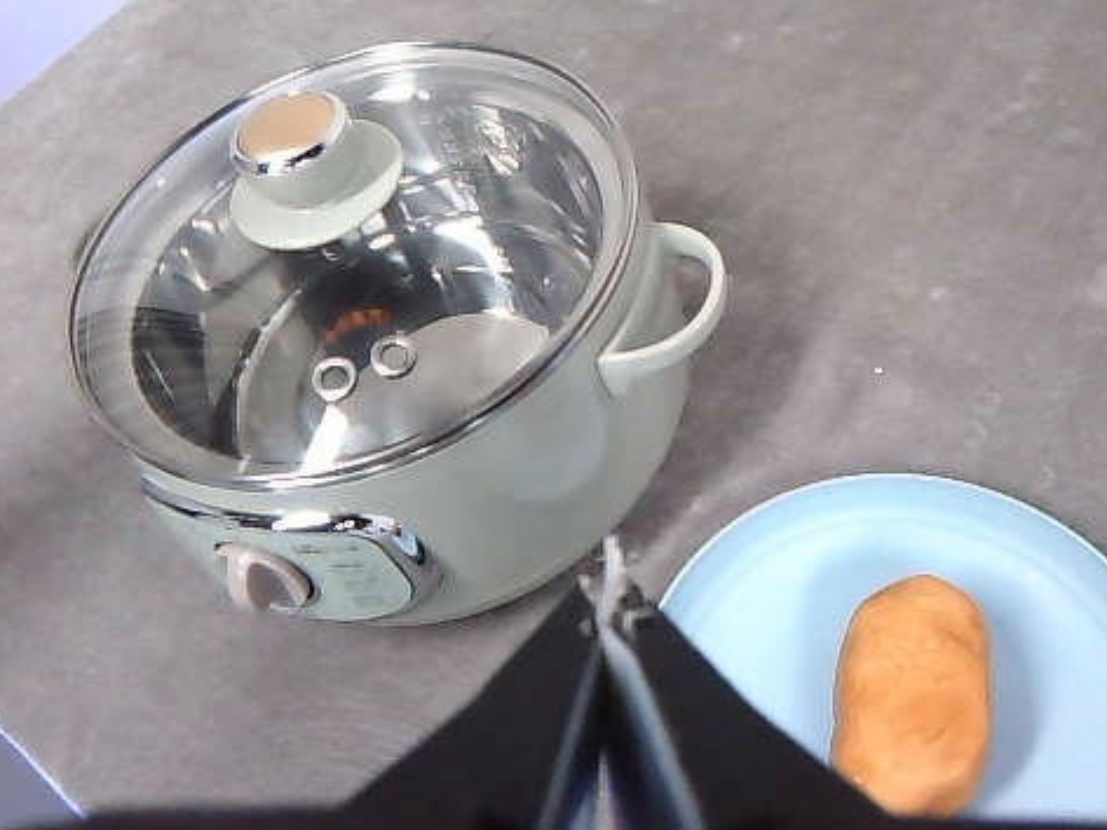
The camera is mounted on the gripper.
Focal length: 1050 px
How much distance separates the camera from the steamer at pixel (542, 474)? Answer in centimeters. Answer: 39.9 cm from the camera.
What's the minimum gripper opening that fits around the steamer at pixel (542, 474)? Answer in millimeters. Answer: I'd estimate 229 mm.
